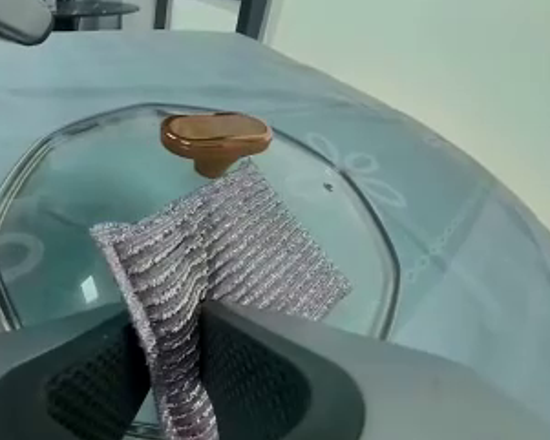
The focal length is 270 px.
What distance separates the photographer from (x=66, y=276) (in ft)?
0.43

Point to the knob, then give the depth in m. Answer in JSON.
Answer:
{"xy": [218, 136], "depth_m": 0.154}

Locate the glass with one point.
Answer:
[72,198]

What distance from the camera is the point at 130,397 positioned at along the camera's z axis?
0.276ft

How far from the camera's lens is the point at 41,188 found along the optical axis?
6.09 inches

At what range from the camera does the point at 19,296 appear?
0.11 metres

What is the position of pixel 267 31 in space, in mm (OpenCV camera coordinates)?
(18, -863, 1126)

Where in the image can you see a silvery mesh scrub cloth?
(225, 251)

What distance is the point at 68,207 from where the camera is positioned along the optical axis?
0.16 metres

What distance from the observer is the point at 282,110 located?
393mm

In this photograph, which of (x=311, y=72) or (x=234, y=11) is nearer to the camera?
(x=311, y=72)

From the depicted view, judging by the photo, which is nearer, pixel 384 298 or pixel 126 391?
pixel 126 391

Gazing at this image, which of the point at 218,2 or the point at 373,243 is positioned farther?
the point at 218,2

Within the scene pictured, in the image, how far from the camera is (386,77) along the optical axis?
89.1 cm

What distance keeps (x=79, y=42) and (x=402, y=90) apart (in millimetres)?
962

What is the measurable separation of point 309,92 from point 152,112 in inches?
12.62

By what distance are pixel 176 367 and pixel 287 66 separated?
65.5cm

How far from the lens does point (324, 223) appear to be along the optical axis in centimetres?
24.6

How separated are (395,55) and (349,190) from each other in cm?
80.7

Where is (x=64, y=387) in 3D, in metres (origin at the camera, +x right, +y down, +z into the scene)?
(-0.046, 0.044, 0.050)
